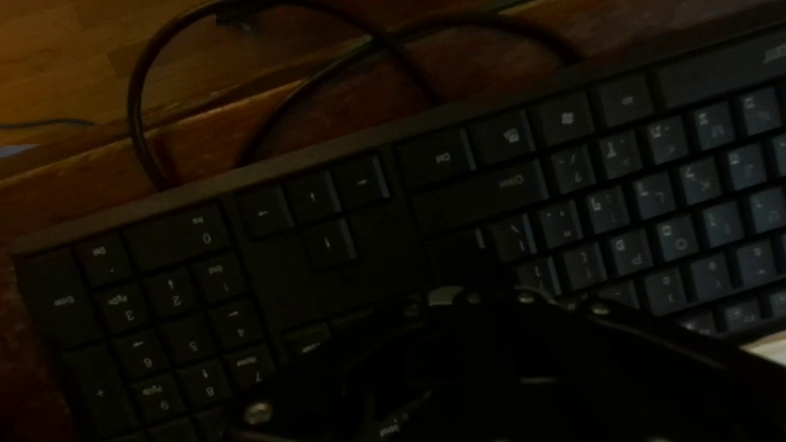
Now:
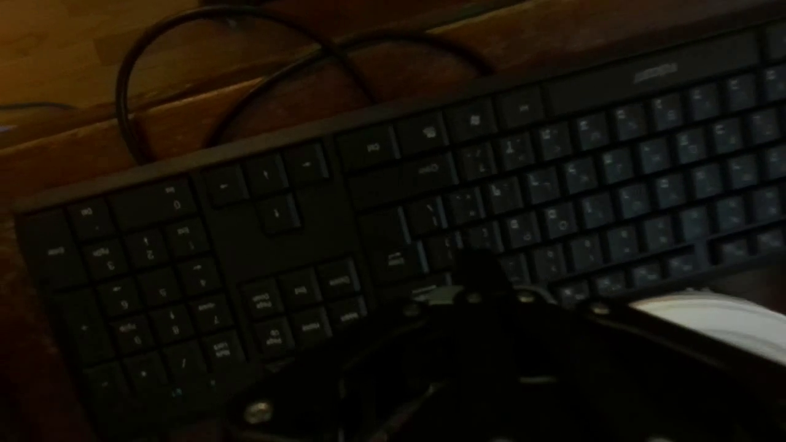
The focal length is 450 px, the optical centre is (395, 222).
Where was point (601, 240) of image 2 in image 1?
[728, 261]
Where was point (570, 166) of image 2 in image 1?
[687, 170]
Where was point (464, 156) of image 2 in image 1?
[555, 163]
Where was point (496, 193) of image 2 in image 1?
[596, 207]
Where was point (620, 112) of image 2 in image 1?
[748, 100]
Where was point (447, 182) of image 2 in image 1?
[535, 196]
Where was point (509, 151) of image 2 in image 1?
[611, 155]
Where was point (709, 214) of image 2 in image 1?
out of view
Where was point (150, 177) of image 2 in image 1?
[174, 206]
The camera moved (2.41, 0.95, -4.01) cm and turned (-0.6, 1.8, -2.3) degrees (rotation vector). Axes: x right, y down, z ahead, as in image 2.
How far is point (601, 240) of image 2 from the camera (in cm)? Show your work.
Same point in image 1: (728, 261)
Lens distortion: small
With the camera's turn undone = (728, 261) rotated by (0.6, -1.8, 2.3) degrees = (705, 268)
Shift in x = 705 - 601 = 104 px
Pixels from centre = 705 - 395 = 310 px
Depth = (focal length * move right - pixels from centre * move ahead) / shift = (450 * 2.41 - 310 * (-4.01)) / 104 = (1084.5 - (-1243.1)) / 104 = 2327.6 / 104 = 22.4 cm
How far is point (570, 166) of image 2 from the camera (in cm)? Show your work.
Same point in image 1: (687, 170)
Lens distortion: small
With the camera's turn undone = (687, 170) rotated by (0.6, -1.8, 2.3) degrees = (670, 178)
Shift in x = 670 - 570 = 100 px
Pixels from centre = 670 - 395 = 275 px
Depth = (focal length * move right - pixels from centre * move ahead) / shift = (450 * 2.41 - 275 * (-4.01)) / 100 = (1084.5 - (-1102.75)) / 100 = 2187.25 / 100 = 21.9 cm
